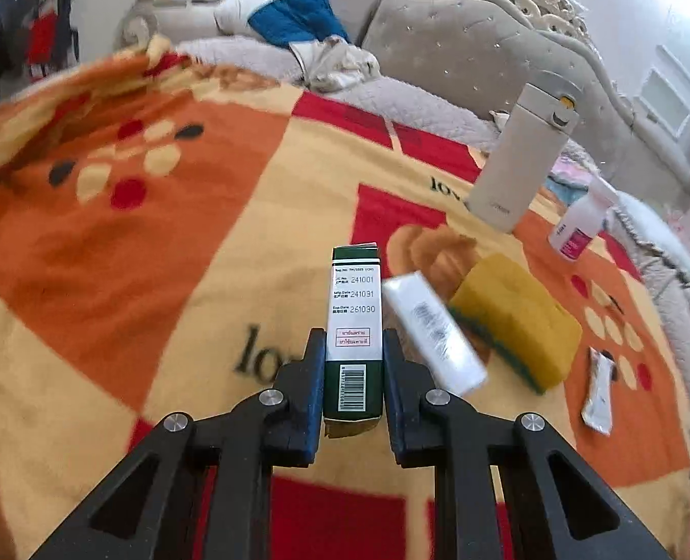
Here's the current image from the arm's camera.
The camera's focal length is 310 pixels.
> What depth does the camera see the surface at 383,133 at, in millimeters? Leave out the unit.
376
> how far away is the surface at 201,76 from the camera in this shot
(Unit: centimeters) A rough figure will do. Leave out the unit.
36
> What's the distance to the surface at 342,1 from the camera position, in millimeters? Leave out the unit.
1112
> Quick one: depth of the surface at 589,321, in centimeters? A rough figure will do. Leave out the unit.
24
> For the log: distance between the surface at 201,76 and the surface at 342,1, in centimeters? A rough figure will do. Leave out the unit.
134
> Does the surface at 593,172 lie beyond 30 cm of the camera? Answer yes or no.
Yes
